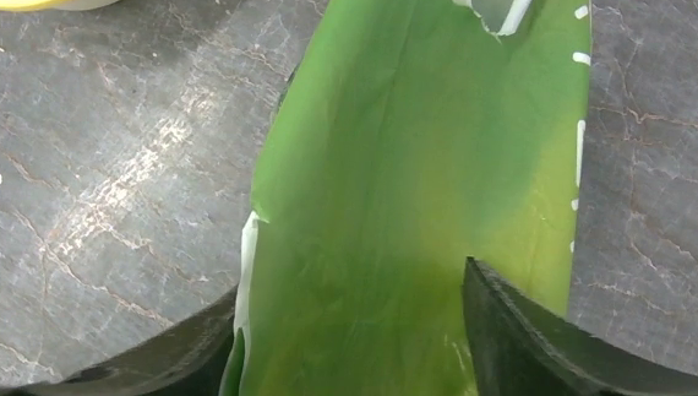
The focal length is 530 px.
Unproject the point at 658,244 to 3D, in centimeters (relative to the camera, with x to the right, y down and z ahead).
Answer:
(21.6, 3.2, 35.2)

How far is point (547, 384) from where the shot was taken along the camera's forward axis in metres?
0.074

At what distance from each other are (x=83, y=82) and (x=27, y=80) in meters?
0.039

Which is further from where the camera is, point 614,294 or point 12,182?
point 12,182

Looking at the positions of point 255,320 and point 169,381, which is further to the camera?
point 255,320

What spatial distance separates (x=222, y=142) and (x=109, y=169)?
0.262 ft

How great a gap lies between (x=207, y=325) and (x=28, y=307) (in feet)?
1.116

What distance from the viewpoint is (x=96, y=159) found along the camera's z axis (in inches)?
14.68

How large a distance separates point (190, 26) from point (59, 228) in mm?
166

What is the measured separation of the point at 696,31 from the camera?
354 mm

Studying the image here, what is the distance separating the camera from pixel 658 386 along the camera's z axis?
2.43 inches

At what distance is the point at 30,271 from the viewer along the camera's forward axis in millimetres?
374

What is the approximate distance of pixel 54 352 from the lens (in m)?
0.372

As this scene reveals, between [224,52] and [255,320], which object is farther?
[224,52]

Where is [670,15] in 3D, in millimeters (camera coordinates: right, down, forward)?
(224, -127, 355)

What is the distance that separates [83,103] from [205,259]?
136mm

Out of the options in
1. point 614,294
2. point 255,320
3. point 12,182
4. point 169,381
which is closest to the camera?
point 169,381

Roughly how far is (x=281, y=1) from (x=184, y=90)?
0.090m

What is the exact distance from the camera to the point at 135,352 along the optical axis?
8.9cm

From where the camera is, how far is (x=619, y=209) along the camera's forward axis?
354mm

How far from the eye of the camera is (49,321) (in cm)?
37.3

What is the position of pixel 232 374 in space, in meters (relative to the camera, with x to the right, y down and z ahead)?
(-0.021, 0.032, 0.096)

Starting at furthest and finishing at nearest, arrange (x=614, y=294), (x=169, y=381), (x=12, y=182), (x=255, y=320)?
(x=12, y=182) → (x=614, y=294) → (x=255, y=320) → (x=169, y=381)
